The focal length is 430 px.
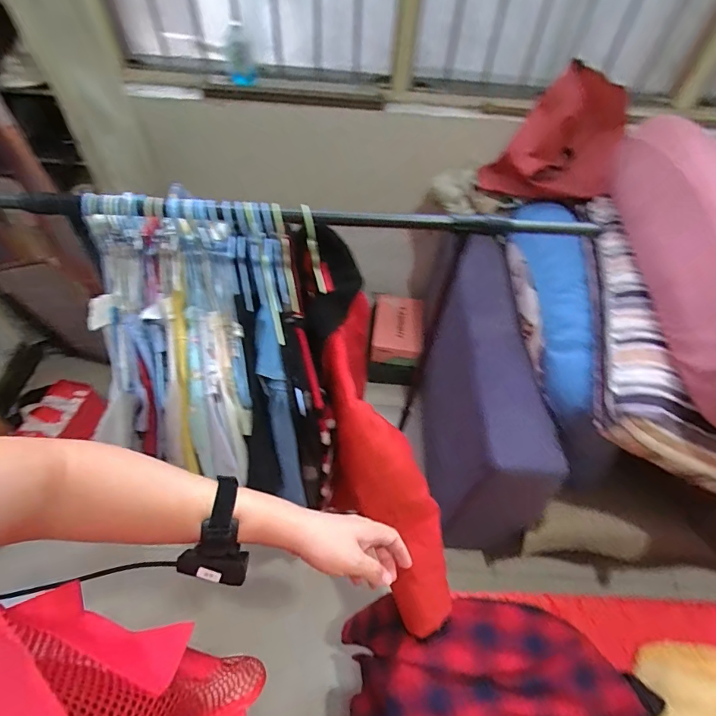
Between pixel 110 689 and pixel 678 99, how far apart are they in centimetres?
188.2

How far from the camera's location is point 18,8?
1006mm

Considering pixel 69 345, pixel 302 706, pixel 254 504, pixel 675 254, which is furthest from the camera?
pixel 69 345

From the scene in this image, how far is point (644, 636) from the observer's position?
92.2 centimetres

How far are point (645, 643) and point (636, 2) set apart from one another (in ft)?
5.537

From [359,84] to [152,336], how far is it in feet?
3.567

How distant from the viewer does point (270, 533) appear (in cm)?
44.6

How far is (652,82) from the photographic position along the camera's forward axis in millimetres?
1340

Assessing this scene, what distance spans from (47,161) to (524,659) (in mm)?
1631

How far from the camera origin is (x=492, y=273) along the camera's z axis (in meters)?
1.310

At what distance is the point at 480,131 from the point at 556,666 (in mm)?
1513

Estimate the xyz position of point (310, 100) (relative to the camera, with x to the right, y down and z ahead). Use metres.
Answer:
(-0.148, -0.796, 1.325)

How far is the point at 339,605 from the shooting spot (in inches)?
52.22

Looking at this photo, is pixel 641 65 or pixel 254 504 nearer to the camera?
pixel 254 504

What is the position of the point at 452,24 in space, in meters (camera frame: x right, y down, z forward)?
(0.284, -0.997, 1.284)

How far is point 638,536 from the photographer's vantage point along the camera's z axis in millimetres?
1144

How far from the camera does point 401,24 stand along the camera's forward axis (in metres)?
1.236

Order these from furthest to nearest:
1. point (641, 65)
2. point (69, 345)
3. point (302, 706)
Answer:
point (69, 345) → point (641, 65) → point (302, 706)

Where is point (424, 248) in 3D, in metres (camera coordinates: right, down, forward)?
(0.282, -0.466, 1.823)

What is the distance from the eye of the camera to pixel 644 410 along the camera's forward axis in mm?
716

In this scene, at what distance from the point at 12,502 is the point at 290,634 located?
119.3cm

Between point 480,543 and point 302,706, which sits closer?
point 302,706

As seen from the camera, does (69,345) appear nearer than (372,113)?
No
